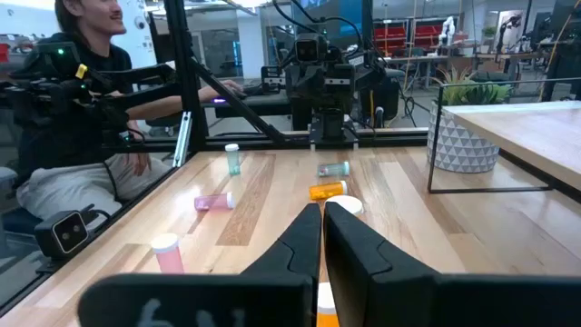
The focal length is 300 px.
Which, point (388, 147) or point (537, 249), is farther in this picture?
point (388, 147)

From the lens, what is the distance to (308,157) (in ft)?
2.298

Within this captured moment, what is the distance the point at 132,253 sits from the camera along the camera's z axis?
0.395m

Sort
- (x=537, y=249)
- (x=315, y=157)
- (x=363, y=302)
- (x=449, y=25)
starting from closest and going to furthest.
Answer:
(x=363, y=302), (x=537, y=249), (x=315, y=157), (x=449, y=25)

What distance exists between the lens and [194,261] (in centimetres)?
37.5

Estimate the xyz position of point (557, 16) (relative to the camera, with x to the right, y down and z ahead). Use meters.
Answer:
(3.040, -1.706, 3.367)

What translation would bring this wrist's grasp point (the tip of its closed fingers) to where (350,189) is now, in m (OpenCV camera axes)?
(0.092, 0.028, 0.431)

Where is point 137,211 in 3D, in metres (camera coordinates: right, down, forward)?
(-0.273, 0.081, 0.505)

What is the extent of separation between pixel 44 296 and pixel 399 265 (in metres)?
0.430

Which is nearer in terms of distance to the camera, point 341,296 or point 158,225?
point 341,296

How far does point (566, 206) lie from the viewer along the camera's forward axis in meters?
0.447

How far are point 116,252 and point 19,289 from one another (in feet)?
0.330

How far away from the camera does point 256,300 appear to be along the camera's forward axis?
0.034m

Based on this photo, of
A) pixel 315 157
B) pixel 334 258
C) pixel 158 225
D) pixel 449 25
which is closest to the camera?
pixel 334 258

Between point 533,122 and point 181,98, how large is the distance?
2.376ft

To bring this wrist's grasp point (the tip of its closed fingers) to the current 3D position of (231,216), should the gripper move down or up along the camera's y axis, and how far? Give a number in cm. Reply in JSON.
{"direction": "down", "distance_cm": 6.6}

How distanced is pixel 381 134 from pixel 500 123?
41.9 centimetres

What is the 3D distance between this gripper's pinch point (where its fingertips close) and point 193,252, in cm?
33.5

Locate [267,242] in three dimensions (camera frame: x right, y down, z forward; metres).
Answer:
(-0.038, 0.108, 0.406)

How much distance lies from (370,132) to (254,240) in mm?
481

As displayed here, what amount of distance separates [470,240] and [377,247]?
15.17 inches

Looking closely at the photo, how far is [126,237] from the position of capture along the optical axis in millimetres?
433

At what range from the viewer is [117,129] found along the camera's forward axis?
836 millimetres

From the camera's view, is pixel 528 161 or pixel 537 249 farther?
pixel 537 249

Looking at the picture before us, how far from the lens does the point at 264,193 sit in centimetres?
54.7

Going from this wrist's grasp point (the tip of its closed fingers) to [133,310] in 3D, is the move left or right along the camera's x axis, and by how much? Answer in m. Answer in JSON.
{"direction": "left", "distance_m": 0.030}

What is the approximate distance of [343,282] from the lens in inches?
3.00
